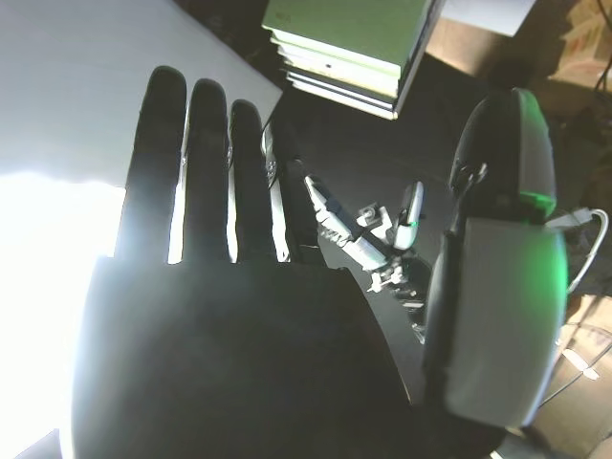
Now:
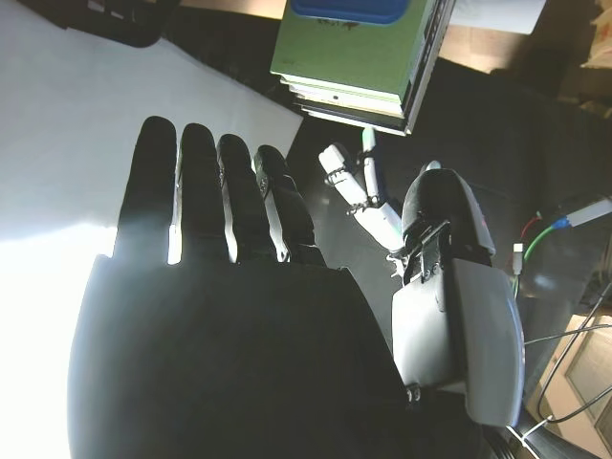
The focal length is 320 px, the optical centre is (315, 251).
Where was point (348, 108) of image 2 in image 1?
[339, 81]
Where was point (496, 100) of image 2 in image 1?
[471, 100]
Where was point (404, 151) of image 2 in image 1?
[380, 140]
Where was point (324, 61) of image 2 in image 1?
[322, 22]
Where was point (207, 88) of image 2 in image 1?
[185, 40]
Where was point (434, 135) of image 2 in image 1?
[410, 127]
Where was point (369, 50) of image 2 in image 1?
[371, 16]
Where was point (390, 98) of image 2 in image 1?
[389, 70]
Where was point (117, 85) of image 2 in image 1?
[81, 14]
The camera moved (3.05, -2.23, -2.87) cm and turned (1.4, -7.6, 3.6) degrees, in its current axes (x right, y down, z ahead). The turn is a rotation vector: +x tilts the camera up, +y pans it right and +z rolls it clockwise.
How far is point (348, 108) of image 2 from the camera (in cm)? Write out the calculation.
Same point in image 1: (339, 81)
Lens distortion: small
With the camera's turn undone = (339, 81) rotated by (-1.4, 7.6, -3.6) degrees = (371, 86)
Shift in x = 371 - 348 = 23 px
Pixels from centre = 371 - 315 = 56 px
Depth = (focal length × move right - pixels from centre × move ahead) / shift = (320 × 3.05 - 56 × (-2.87)) / 23 = (976 - (-160.72)) / 23 = 1136.72 / 23 = 49.4 cm
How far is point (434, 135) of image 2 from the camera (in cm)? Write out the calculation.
Same point in image 1: (410, 127)
Lens distortion: small
With the camera's turn undone = (410, 127) rotated by (-1.4, 7.6, -3.6) degrees = (449, 123)
Shift in x = 449 - 434 = 15 px
Pixels from centre = 449 - 315 = 134 px
Depth = (focal length × move right - pixels from centre × move ahead) / shift = (320 × 3.05 - 134 × (-2.87)) / 15 = (976 - (-384.58)) / 15 = 1360.58 / 15 = 90.7 cm
